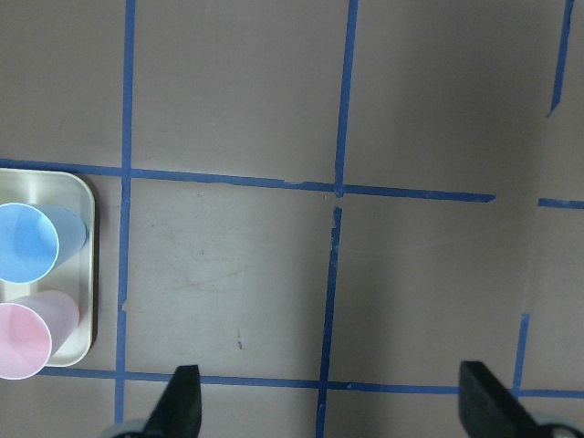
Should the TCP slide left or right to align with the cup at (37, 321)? left
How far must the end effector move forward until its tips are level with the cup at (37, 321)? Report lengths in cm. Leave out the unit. 25.8
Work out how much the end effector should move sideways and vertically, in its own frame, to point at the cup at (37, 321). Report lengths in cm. left: 27.4, down: 7.5
